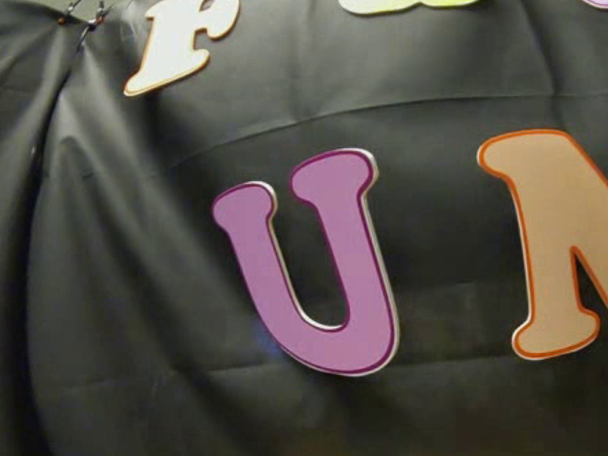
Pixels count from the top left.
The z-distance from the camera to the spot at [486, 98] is 53.3 cm.
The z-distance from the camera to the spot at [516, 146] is 49.0 cm.
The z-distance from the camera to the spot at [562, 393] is 43.2 cm.
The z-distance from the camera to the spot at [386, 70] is 59.4 cm.
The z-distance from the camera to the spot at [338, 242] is 52.1 cm.
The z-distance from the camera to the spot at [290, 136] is 61.8 cm.
